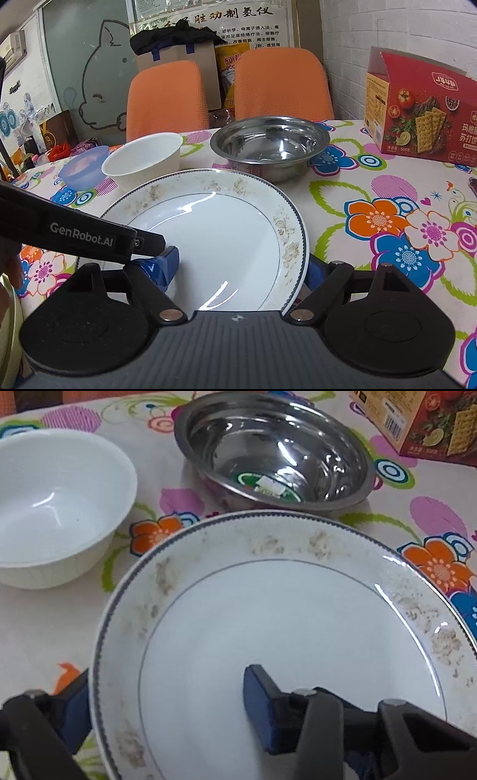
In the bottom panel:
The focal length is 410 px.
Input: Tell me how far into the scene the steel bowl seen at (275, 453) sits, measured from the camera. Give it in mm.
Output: 296 millimeters.
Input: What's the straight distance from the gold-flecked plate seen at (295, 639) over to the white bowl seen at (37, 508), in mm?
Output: 181 millimeters.
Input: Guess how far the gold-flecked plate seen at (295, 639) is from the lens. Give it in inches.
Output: 6.7 inches.
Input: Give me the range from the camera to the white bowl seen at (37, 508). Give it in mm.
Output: 239 millimeters.
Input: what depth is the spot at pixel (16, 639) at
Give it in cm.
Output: 18.7 centimeters.
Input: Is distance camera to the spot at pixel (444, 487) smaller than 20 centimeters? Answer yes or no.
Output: No.
